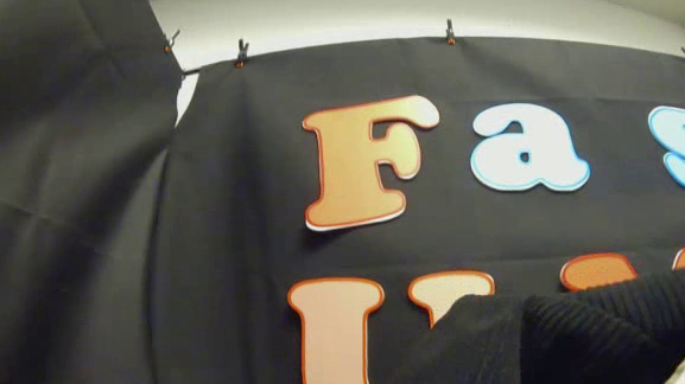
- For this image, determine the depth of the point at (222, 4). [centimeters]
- 171.0 cm
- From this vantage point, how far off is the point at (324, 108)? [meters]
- 0.830 m
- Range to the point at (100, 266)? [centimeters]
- 56.8 cm
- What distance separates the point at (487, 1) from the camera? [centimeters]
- 158.0 cm
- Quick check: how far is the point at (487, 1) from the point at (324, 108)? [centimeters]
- 136.8 cm
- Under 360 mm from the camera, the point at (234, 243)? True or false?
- false
